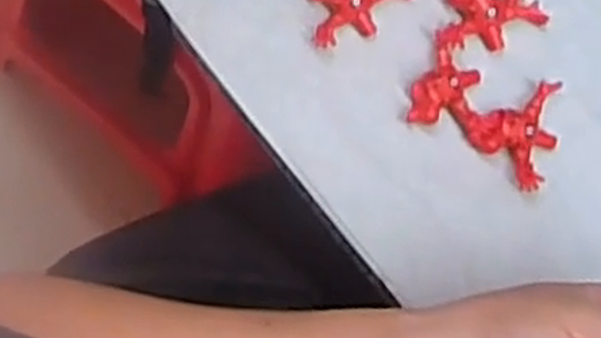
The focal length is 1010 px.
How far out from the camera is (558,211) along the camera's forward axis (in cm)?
44.6

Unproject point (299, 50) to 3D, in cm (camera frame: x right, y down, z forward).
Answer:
(-0.1, -5.1, 43.4)

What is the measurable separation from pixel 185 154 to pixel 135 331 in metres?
0.598

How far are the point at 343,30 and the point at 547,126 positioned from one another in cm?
9.9

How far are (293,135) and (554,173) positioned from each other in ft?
0.379

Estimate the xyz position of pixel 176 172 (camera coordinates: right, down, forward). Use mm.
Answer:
(-123, 3, 991)

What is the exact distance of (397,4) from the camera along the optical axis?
44.7 cm

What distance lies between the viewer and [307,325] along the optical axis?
0.375m

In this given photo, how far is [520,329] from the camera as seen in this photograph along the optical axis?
1.147 feet

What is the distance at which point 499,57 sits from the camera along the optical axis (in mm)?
453

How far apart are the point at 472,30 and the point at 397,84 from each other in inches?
1.57

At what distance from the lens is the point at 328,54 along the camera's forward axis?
0.437 metres

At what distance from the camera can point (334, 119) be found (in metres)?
0.434

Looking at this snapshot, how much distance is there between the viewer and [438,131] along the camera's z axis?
44.4 cm

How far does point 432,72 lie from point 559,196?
3.05 inches

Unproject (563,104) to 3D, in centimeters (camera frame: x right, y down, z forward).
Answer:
(11.5, -2.8, 45.2)

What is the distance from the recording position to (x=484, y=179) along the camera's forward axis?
44.4 centimetres

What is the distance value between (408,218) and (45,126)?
0.704 metres
